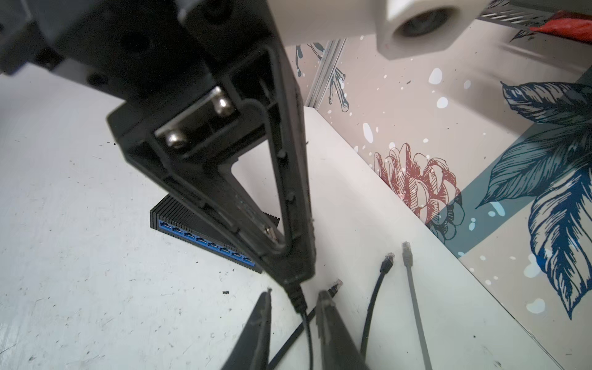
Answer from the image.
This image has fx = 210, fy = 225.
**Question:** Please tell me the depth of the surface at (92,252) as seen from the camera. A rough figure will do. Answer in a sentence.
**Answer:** Its depth is about 0.21 m.

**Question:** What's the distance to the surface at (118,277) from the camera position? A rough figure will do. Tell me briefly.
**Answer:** Depth: 0.20 m.

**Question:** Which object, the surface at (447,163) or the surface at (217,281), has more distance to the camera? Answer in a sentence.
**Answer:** That would be the surface at (447,163).

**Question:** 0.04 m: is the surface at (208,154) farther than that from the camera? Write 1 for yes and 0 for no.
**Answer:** 1

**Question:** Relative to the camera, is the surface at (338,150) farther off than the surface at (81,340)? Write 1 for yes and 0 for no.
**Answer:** 1

